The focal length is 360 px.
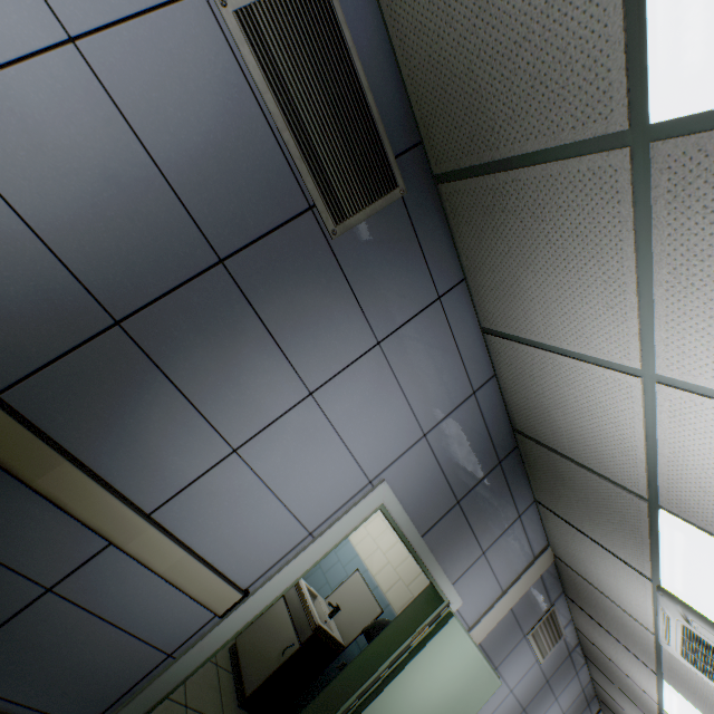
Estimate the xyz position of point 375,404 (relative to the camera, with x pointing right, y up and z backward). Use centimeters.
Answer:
(11, -29, -220)

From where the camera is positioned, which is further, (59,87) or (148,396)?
(148,396)

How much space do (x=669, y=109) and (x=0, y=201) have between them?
2.11 metres

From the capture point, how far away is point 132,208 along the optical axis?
1.38 m

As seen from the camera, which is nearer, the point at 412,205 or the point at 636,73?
the point at 636,73

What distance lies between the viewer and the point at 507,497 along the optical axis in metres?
3.19

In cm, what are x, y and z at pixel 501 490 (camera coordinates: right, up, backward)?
(126, -116, -312)

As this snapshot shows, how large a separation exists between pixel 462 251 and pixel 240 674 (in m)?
4.41

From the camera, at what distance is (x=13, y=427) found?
1.35 metres

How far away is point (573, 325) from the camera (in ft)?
5.74

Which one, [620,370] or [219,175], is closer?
[219,175]

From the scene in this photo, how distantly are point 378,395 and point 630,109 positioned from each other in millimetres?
1640

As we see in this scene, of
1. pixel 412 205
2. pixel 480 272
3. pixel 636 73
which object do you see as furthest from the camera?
pixel 480 272

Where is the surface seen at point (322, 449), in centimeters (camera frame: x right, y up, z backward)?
(-20, -54, -211)

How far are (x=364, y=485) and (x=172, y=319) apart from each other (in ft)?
5.05

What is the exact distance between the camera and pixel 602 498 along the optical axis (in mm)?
2445

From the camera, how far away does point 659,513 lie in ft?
6.79

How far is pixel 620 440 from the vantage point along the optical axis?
6.45 feet

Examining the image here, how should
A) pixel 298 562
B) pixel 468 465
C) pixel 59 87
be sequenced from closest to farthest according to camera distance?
pixel 59 87 < pixel 298 562 < pixel 468 465

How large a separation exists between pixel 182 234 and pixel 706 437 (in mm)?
2385

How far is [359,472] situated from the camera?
229 cm

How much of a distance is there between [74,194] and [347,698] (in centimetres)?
387

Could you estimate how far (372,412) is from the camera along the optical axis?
2203 mm
